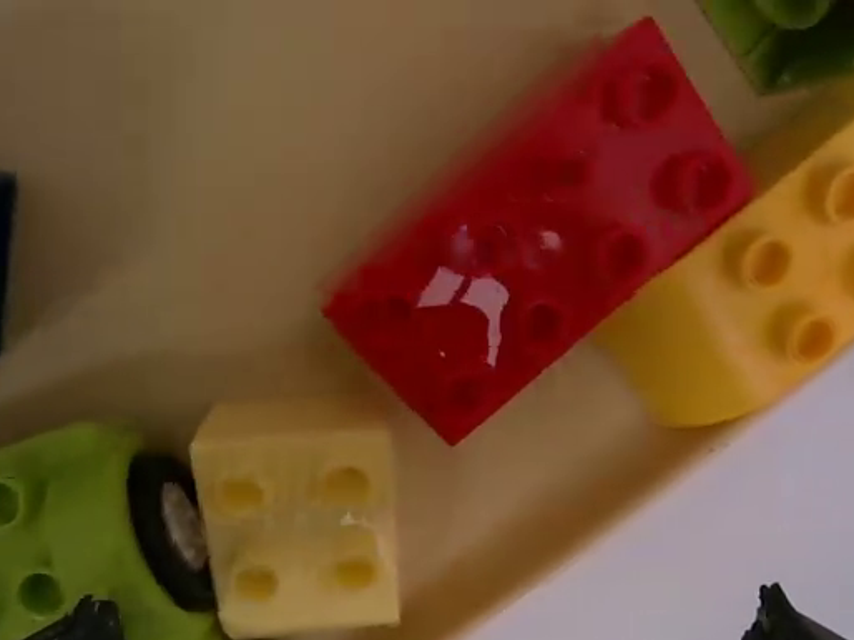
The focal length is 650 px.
Does the longer red block seen at (539, 233) fit in 60 mm of space side to side? Yes or no?
=> yes
I'd like the distance from the camera to the orange-yellow block seen at (788, 268).
=> ~103 mm
What's the depth to the green block seen at (811, 35)?
=> ~103 mm
What distance separates the pale yellow block seen at (298, 519) from the camera?
=> ~110 mm
